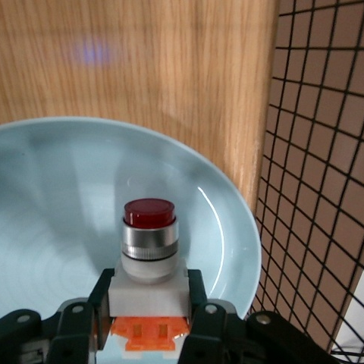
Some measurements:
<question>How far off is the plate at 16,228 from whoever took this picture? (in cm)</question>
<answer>I'd say 14.0 centimeters.</answer>
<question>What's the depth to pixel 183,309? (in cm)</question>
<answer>About 13.2 centimeters.</answer>
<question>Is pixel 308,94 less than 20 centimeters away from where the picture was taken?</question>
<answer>no</answer>
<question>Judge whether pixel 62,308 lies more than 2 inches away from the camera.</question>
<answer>yes</answer>
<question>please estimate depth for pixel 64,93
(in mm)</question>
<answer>That's 121 millimeters.</answer>
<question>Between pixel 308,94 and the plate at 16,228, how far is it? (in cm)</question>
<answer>About 30.4 centimeters.</answer>
